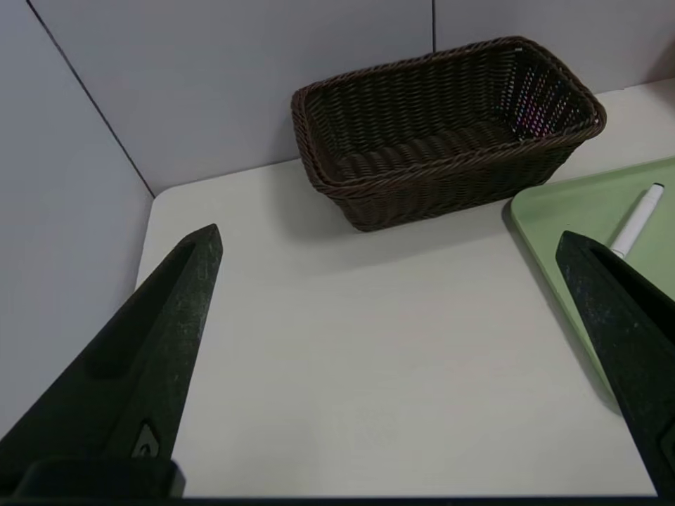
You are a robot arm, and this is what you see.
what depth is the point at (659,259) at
0.416 metres.

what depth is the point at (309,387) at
0.402 metres.

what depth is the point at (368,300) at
0.451 metres.

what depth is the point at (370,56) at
0.537 metres.

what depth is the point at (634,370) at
0.087 metres.

